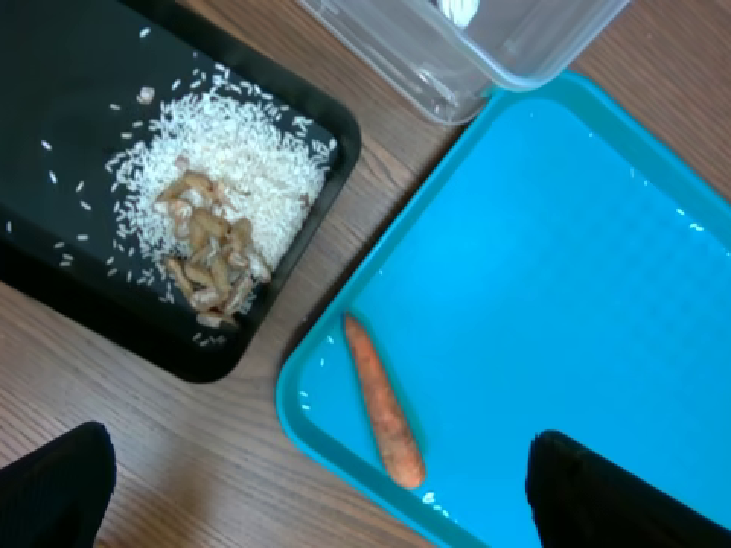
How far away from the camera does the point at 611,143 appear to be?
0.34 meters

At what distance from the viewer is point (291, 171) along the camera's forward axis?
12.28 inches

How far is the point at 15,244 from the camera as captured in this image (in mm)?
296

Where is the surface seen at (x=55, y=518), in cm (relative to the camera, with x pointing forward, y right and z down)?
(7.2, -4.8, 3.8)

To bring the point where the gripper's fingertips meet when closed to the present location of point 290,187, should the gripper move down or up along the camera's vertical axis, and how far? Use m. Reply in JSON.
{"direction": "up", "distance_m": 0.088}

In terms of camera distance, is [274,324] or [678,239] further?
[678,239]

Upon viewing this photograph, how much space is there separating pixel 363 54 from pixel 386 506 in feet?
0.99

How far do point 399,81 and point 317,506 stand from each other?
0.30 m

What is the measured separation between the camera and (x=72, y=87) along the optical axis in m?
0.29

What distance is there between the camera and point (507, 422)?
14.23 inches

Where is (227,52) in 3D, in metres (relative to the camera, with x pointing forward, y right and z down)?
(0.297, -0.085, -0.136)

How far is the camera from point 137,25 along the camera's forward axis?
0.29 m

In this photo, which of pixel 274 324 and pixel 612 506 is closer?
pixel 612 506

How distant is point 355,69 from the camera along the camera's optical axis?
317 mm

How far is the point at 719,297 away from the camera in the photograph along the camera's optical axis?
14.60 inches

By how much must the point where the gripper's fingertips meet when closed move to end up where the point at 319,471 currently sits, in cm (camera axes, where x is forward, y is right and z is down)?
(25.4, -2.4, 10.6)

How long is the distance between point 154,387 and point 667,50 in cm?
41.1

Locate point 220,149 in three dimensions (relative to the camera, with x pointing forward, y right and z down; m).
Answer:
(0.304, -0.091, -0.078)

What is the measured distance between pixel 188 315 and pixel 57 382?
10.1 centimetres

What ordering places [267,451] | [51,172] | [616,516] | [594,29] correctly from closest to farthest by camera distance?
1. [616,516]
2. [594,29]
3. [51,172]
4. [267,451]

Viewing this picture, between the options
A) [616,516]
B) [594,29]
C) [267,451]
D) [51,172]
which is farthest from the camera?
[267,451]

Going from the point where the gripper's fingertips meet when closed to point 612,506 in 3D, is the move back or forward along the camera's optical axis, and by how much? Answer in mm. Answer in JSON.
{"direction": "back", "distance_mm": 22}

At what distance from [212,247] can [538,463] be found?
0.25 m

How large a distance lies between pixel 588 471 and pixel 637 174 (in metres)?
0.33

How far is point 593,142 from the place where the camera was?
13.53 inches

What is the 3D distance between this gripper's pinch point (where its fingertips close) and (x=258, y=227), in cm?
22.7

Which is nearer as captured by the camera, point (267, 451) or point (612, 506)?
point (612, 506)
